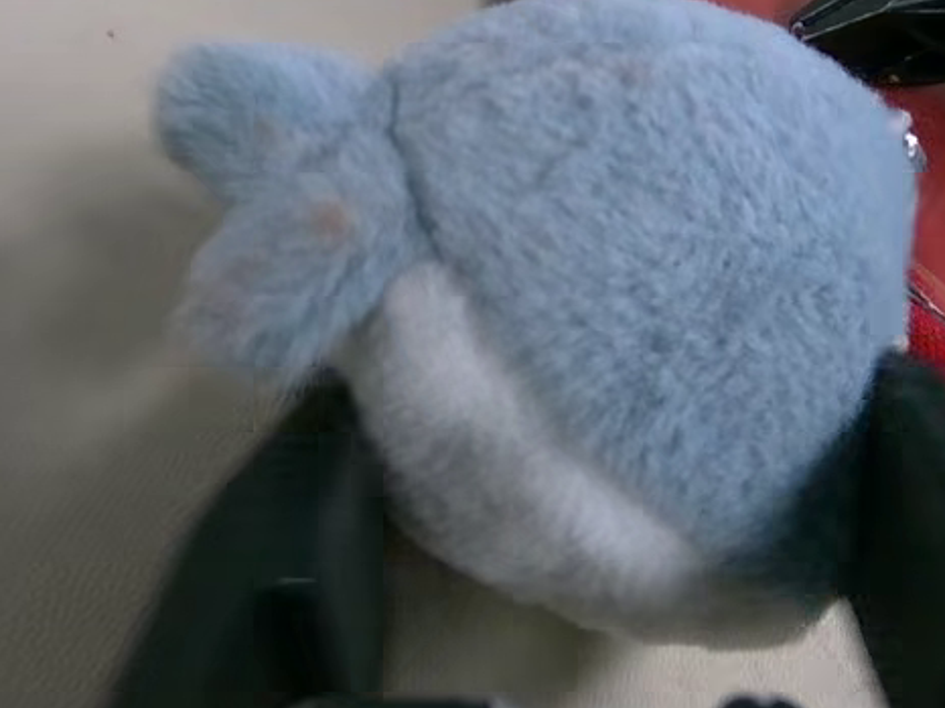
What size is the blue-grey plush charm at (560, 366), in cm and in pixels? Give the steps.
Actual size ≈ 6.4 cm
Edges: (518, 0), (590, 625)
Apparent size = √((590 − 518)² + (625 − 0)²) = 629 px
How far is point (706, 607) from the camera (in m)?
0.078
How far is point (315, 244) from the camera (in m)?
0.067
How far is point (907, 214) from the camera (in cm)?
9.1
